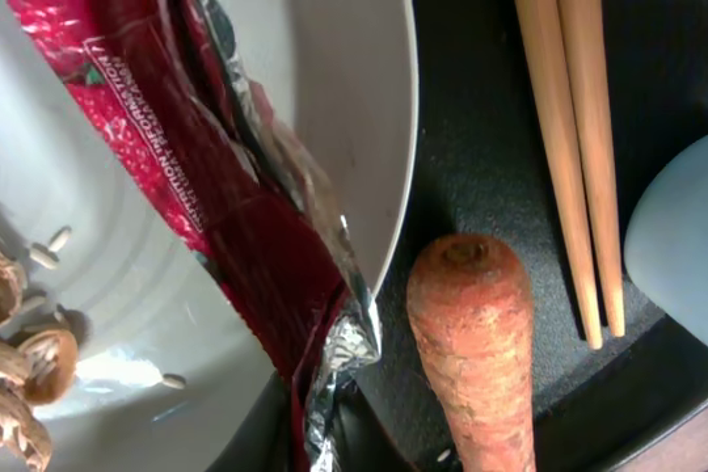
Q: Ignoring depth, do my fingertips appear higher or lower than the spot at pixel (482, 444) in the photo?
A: In the photo, the fingertips appear higher than the spot at pixel (482, 444).
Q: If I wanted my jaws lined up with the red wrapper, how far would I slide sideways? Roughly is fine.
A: Should be 0.02 meters left.
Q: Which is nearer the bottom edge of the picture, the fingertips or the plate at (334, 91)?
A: The fingertips are closer to the bottom edge than the plate at (334, 91).
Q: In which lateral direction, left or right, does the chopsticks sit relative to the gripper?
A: Right.
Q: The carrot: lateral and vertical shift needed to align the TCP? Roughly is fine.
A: The offset is 0.04 meters right and 0.01 meters up.
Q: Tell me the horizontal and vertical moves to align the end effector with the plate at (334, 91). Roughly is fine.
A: It needs 0.00 meters right and 0.06 meters up.
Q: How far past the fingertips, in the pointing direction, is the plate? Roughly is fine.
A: 0.02 meters from the fingertips.
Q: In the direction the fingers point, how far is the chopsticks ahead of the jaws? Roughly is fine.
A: I'd say 0.03 meters.
